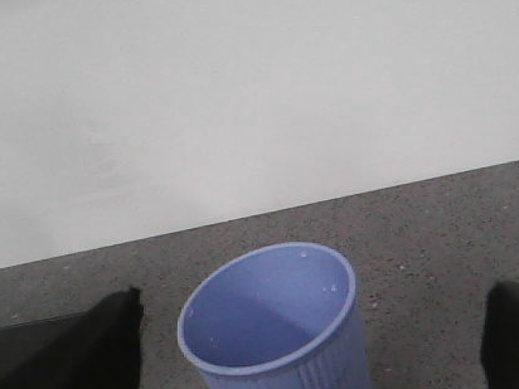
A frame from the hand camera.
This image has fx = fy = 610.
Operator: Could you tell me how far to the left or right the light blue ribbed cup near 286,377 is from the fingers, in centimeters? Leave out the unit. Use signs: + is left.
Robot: 1.1
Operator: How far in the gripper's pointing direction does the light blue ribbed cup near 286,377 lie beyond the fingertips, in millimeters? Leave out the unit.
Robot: 104
